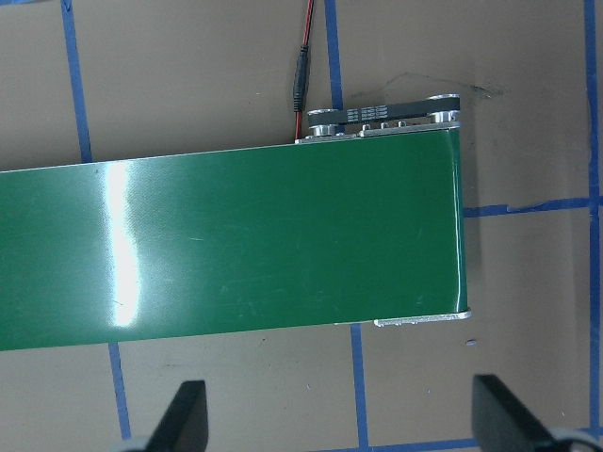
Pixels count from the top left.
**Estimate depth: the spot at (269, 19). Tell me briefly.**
16 inches from the camera.

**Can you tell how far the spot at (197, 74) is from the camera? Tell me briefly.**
16 inches or so.

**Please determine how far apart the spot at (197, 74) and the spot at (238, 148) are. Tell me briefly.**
About 3 inches apart.

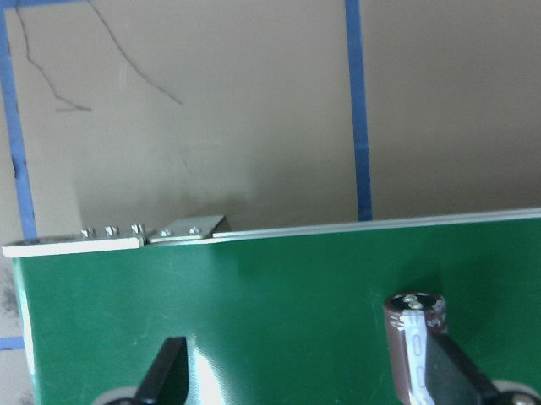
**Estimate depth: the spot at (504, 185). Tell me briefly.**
10 inches from the camera.

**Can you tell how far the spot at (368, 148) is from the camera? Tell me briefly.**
10 inches or so.

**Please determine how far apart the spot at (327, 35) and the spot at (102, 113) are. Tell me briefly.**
About 6 inches apart.

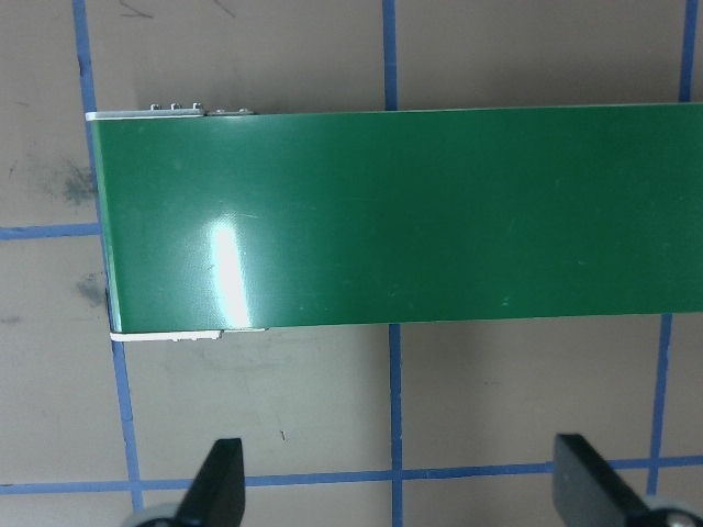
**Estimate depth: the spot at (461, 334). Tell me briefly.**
18 inches from the camera.

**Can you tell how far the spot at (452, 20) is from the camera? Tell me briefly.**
16 inches or so.

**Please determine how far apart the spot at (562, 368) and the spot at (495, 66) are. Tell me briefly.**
About 11 inches apart.

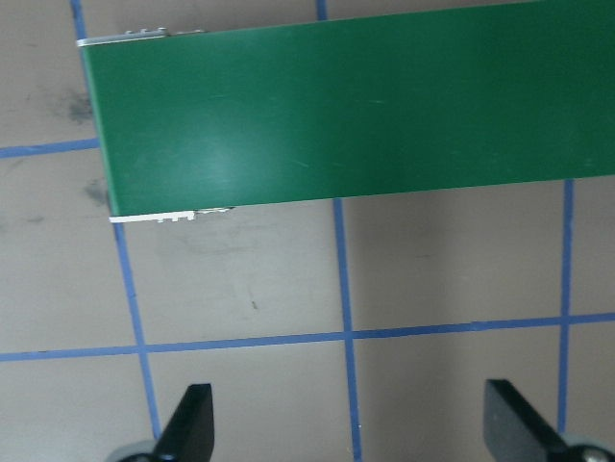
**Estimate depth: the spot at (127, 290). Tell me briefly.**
19 inches from the camera.

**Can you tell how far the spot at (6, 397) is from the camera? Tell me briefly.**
21 inches or so.

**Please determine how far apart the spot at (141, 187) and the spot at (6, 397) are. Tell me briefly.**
About 13 inches apart.

